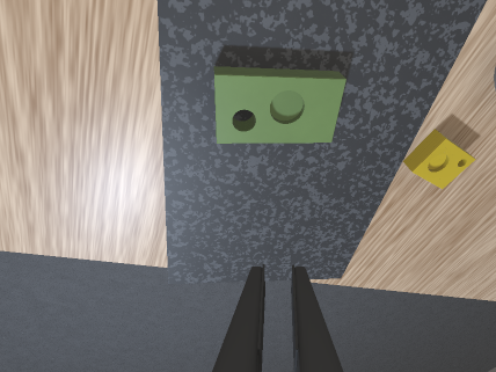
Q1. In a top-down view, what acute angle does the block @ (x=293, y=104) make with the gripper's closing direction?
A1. approximately 5 deg

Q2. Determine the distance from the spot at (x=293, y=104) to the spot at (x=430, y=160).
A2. approximately 19.6cm

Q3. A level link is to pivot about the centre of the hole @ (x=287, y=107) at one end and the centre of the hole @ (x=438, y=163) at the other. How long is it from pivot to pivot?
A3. approximately 21.8cm

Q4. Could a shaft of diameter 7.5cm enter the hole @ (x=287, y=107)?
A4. no

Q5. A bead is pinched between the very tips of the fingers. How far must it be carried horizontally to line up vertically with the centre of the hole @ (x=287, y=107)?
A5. approximately 4.8cm

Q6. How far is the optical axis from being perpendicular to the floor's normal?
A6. approximately 51 deg

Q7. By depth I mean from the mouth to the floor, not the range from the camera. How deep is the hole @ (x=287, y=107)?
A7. approximately 0.7cm

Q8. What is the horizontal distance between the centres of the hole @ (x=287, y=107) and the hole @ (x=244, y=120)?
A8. approximately 4.5cm

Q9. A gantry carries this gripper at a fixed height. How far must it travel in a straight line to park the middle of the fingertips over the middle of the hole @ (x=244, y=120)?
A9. approximately 2.6cm

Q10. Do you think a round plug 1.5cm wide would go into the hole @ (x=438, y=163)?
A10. yes

